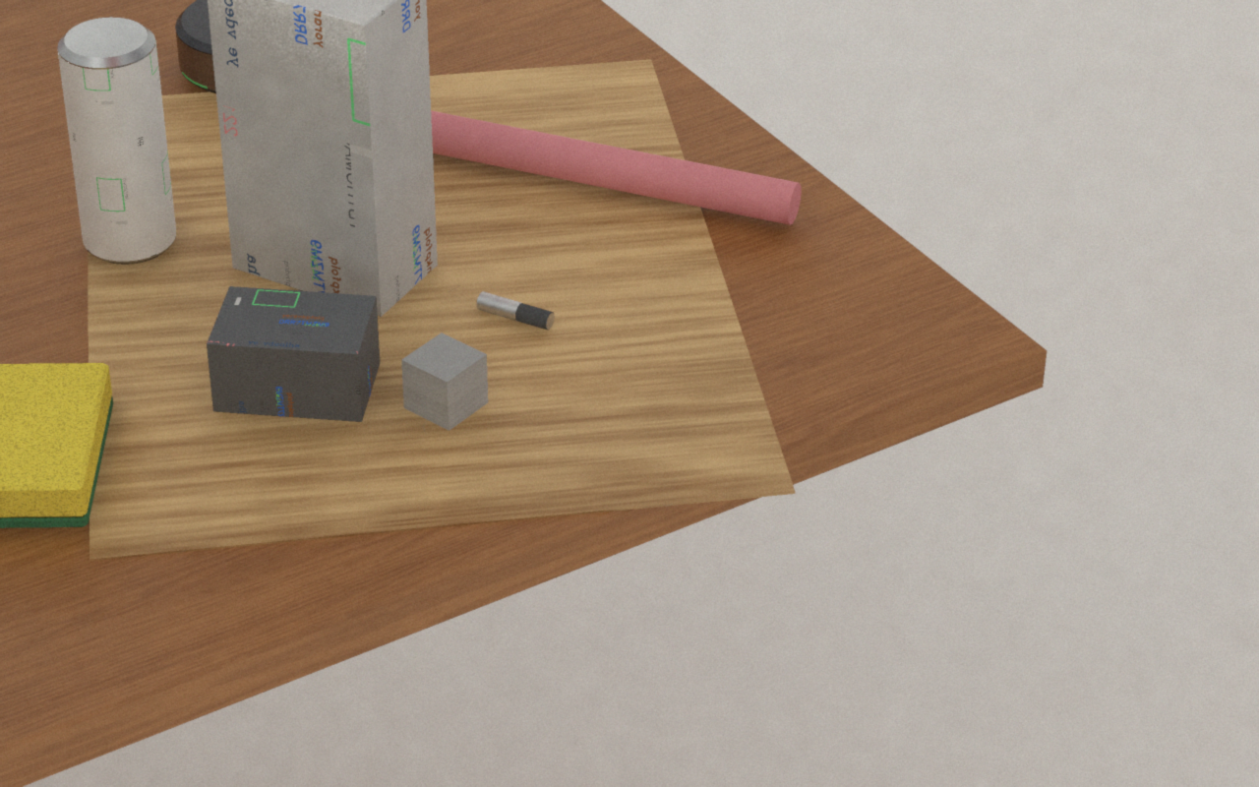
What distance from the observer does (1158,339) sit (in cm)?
310.0

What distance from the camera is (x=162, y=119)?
61.14 inches

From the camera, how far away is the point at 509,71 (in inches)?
69.47

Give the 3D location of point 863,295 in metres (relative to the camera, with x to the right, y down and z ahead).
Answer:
(0.131, -0.055, 1.566)

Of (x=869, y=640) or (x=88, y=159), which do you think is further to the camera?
(x=869, y=640)

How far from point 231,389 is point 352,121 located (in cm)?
15.5

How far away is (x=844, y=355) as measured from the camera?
1519 mm

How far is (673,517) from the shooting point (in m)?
1.433

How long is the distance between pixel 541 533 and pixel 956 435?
161.1cm

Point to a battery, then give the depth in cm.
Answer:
[515, 310], 153.5 cm

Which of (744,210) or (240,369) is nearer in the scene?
(240,369)

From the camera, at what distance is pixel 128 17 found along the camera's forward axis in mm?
1821

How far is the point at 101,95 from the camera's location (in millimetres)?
1515

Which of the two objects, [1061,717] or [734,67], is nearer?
[1061,717]

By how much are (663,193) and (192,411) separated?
1.055 feet

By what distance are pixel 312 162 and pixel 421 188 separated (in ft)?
0.221

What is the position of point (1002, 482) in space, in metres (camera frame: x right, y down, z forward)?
(0.387, 0.092, 2.892)

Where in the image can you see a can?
(117,140)

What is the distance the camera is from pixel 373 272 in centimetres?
152.7
